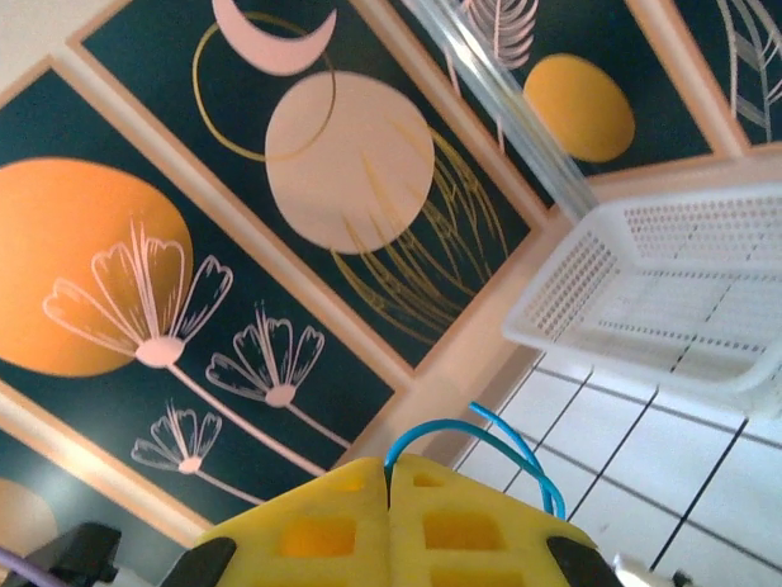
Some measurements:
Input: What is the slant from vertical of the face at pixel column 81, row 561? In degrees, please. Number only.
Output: 29
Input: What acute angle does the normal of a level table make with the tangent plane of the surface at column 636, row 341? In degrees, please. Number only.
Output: 90
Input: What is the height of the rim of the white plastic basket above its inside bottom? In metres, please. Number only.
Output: 0.101
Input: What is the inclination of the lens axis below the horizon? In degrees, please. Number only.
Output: 20
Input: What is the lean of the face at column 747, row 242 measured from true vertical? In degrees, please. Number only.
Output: 11
